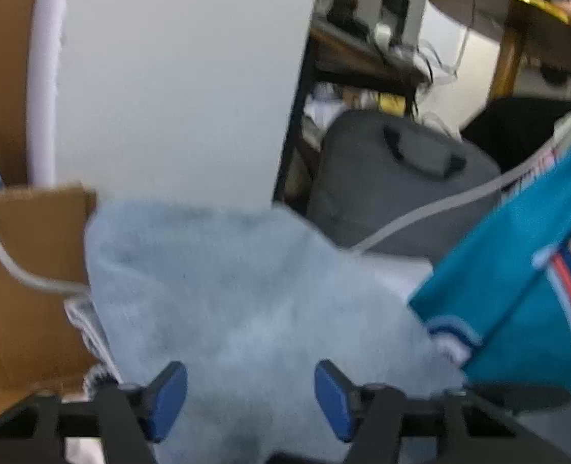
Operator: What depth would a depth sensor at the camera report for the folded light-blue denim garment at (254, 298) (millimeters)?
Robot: 278
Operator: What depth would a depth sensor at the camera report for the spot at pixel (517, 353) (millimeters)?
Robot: 262
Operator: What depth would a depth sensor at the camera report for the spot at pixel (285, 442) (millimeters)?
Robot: 192
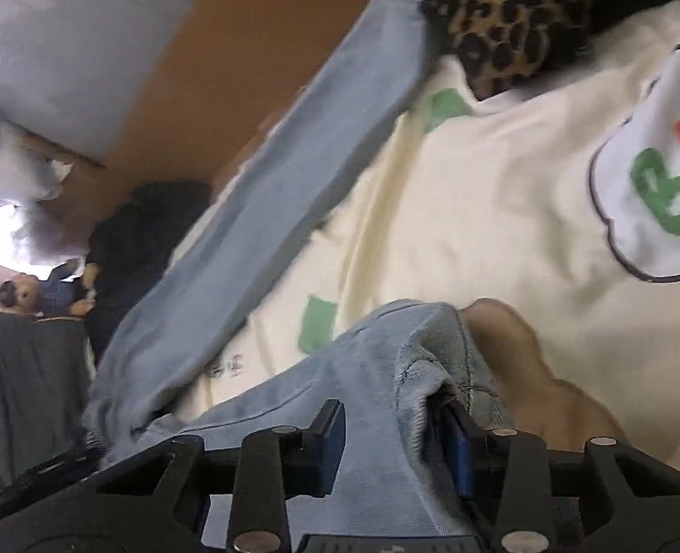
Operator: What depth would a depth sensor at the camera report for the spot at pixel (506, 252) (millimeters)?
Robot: 243
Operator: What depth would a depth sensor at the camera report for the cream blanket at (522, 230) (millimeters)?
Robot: 238
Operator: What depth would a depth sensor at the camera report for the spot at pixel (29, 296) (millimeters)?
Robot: 932
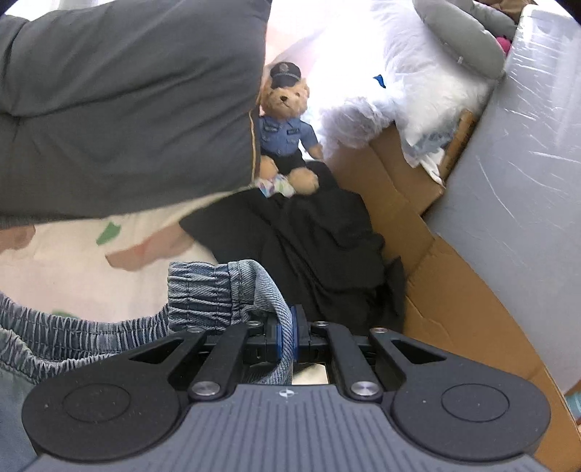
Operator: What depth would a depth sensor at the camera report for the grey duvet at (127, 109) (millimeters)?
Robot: 341
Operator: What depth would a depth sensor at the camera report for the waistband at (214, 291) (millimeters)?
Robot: 137
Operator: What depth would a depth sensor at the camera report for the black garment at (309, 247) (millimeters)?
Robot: 447
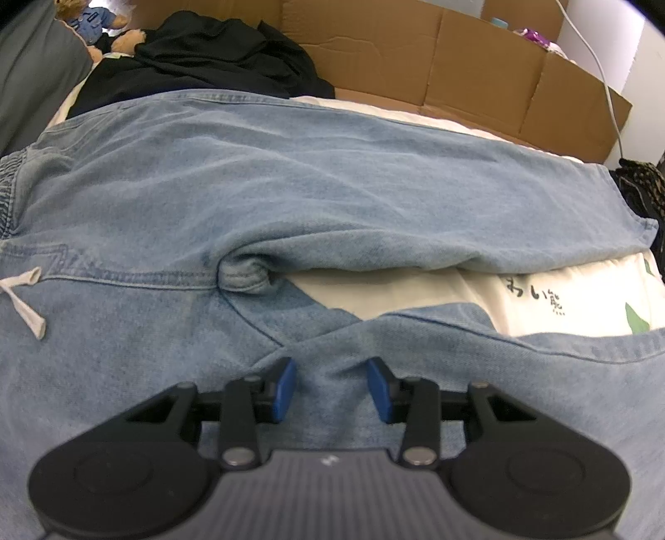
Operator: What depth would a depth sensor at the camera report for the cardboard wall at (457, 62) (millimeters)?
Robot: 423
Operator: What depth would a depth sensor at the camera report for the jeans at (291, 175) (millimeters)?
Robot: 219
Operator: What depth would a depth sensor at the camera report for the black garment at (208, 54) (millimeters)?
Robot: 318
